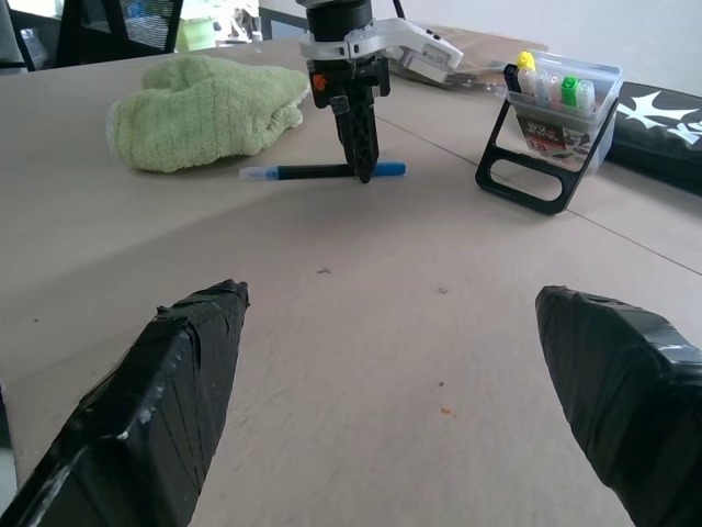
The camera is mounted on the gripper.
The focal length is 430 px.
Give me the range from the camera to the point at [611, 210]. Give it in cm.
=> Depth: 34.6 cm.
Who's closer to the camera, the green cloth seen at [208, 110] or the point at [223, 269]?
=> The point at [223, 269], I think.
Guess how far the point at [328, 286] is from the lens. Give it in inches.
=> Close to 9.3 in.
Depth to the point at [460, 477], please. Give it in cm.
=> 15.7 cm.
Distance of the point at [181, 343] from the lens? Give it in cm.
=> Maybe 6.8 cm.
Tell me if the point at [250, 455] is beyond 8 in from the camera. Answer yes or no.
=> no
